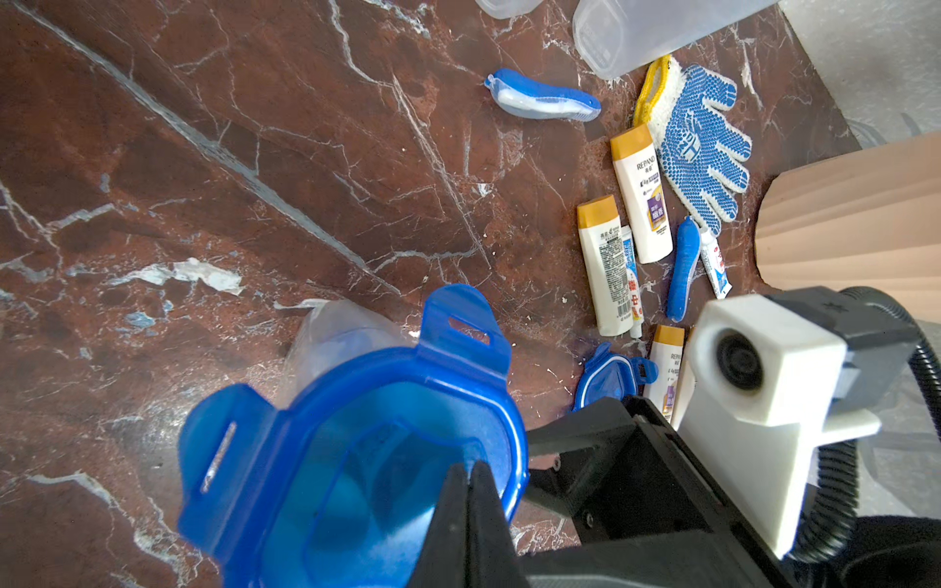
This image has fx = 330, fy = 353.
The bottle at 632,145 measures 37 millimeters across.
